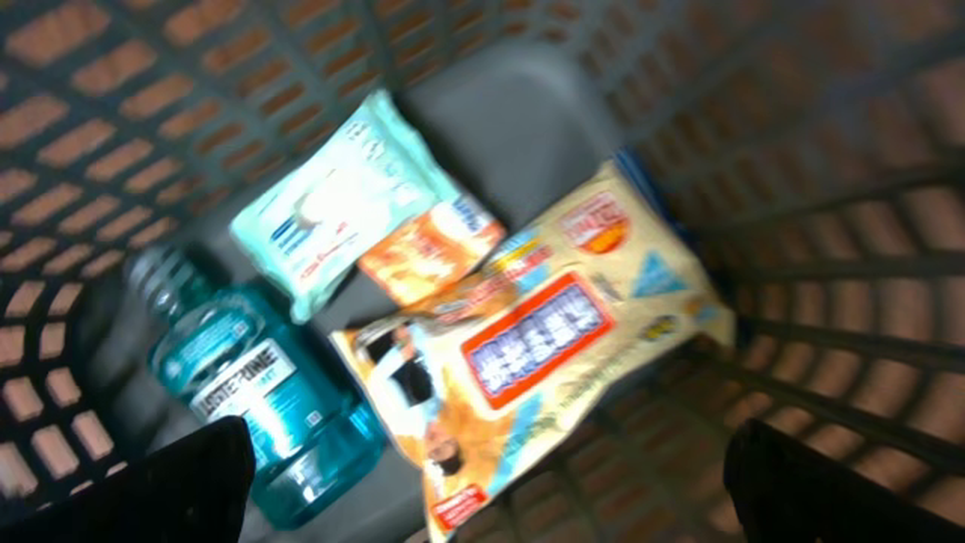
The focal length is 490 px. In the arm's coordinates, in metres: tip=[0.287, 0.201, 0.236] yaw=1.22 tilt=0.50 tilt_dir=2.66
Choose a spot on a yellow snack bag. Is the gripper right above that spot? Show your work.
Yellow snack bag: pixel (487, 368)
Where the gripper would land: (460, 348)
Error right in the image ≈ 0.015 m
Error up in the image ≈ -0.011 m
Image right, in the arm's axes = (cos(yaw), sin(yaw)) = (cos(1.22), sin(1.22)) = (0.344, 0.939)
Image up, in the arm's axes = (-sin(yaw), cos(yaw)) = (-0.939, 0.344)
Move = error right × image right + error up × image up = 0.015 × (0.344, 0.939) + (-0.011) × (-0.939, 0.344) = (0.015, 0.010) m
Target = tip + move = (0.287, 0.201) + (0.015, 0.010) = (0.302, 0.211) m
Distance to move = √(0.015² + 0.010²) = 0.018 m
Lined up (within 0.02 m)? 0.018 < 0.02, so yes
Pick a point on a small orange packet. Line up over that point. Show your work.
Small orange packet: pixel (427, 255)
Where the gripper would land: (460, 348)
Error right in the image ≈ -0.019 m
Error up in the image ≈ 0.050 m
Image right, in the arm's axes = (cos(yaw), sin(yaw)) = (cos(1.22), sin(1.22)) = (0.344, 0.939)
Image up, in the arm's axes = (-sin(yaw), cos(yaw)) = (-0.939, 0.344)
Move = error right × image right + error up × image up = -0.019 × (0.344, 0.939) + 0.050 × (-0.939, 0.344) = (-0.053, -0.001) m
Target = tip + move = (0.287, 0.201) + (-0.053, -0.001) = (0.234, 0.200) m
Distance to move = √((-0.053)² + (-0.001)²) = 0.053 m
Already lined up (within 0.02 m)? 0.053 ≥ 0.02, so no
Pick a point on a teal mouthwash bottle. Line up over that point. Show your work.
Teal mouthwash bottle: pixel (232, 362)
Where the gripper would land: (460, 348)
Error right in the image ≈ -0.124 m
Error up in the image ≈ -0.010 m
Image right, in the arm's axes = (cos(yaw), sin(yaw)) = (cos(1.22), sin(1.22)) = (0.344, 0.939)
Image up, in the arm's axes = (-sin(yaw), cos(yaw)) = (-0.939, 0.344)
Move = error right × image right + error up × image up = -0.124 × (0.344, 0.939) + (-0.010) × (-0.939, 0.344) = (-0.033, -0.120) m
Target = tip + move = (0.287, 0.201) + (-0.033, -0.120) = (0.254, 0.081) m
Distance to move = √((-0.033)² + (-0.120)²) = 0.124 m
Already lined up (within 0.02 m)? 0.124 ≥ 0.02, so no
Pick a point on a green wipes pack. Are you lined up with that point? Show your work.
Green wipes pack: pixel (370, 181)
Where the gripper would land: (460, 348)
Error right in the image ≈ -0.051 m
Error up in the image ≈ 0.090 m
Image right, in the arm's axes = (cos(yaw), sin(yaw)) = (cos(1.22), sin(1.22)) = (0.344, 0.939)
Image up, in the arm's axes = (-sin(yaw), cos(yaw)) = (-0.939, 0.344)
Move = error right × image right + error up × image up = -0.051 × (0.344, 0.939) + 0.090 × (-0.939, 0.344) = (-0.102, -0.017) m
Target = tip + move = (0.287, 0.201) + (-0.102, -0.017) = (0.185, 0.184) m
Distance to move = √((-0.102)² + (-0.017)²) = 0.103 m
Lined up (within 0.02 m)? 0.103 ≥ 0.02, so no
